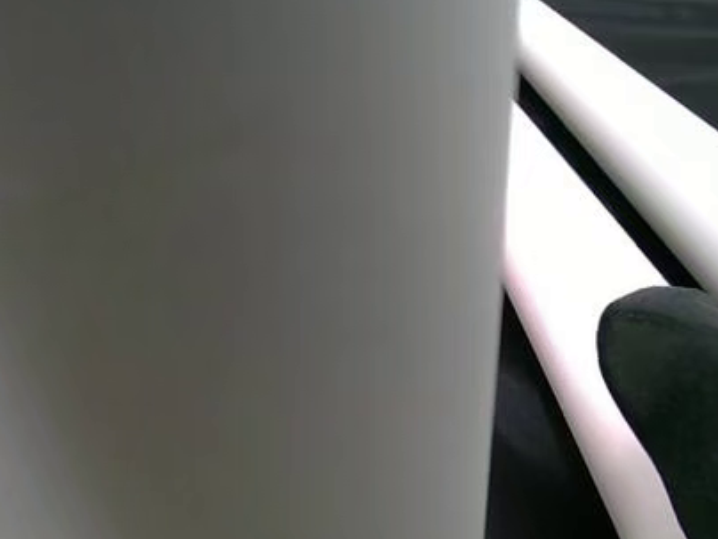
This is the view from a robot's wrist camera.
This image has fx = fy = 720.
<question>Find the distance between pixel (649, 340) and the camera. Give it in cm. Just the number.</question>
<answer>8.5</answer>
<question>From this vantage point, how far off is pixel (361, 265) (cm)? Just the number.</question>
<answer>5.3</answer>
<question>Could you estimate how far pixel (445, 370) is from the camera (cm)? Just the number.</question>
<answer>6.2</answer>
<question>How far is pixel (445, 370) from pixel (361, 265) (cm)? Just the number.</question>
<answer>1.4</answer>
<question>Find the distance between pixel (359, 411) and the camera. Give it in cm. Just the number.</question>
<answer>5.7</answer>
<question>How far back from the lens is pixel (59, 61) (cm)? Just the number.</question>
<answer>4.6</answer>
